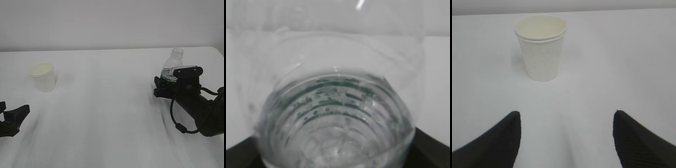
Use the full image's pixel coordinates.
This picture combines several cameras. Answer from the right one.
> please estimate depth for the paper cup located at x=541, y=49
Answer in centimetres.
Depth: 22.8 cm.
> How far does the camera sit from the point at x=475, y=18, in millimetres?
Roughly 425 mm.
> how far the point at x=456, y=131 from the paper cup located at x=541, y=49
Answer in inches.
Best guess: 5.7 in.
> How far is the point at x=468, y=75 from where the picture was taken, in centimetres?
It's about 28.1 cm away.
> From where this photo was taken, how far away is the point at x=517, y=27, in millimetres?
It's about 236 mm away.
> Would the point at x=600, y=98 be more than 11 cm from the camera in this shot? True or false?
True.
